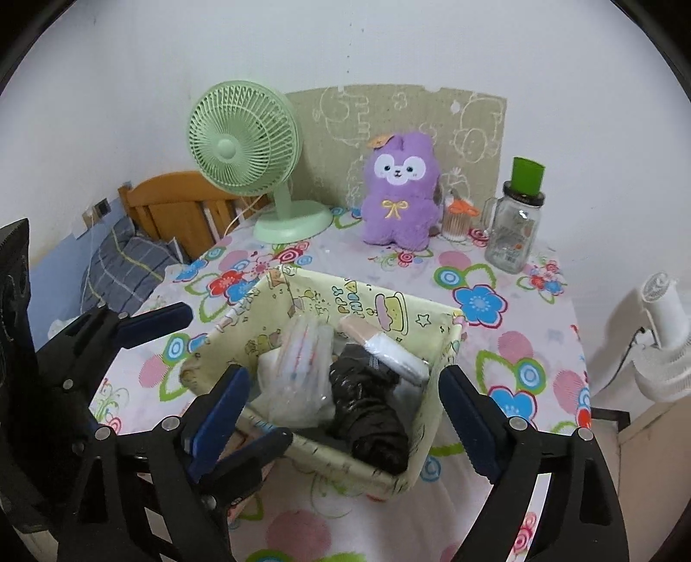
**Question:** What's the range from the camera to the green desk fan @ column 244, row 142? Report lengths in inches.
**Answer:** 13.2 in.

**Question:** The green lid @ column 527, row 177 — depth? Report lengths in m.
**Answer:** 0.288 m.

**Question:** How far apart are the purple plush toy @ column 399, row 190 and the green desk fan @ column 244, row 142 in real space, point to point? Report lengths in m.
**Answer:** 0.262 m.

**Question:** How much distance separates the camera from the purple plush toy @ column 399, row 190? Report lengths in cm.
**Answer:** 41.2 cm.

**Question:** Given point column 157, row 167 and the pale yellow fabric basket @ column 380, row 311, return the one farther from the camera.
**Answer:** Point column 157, row 167.

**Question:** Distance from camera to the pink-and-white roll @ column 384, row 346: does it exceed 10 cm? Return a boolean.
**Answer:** True

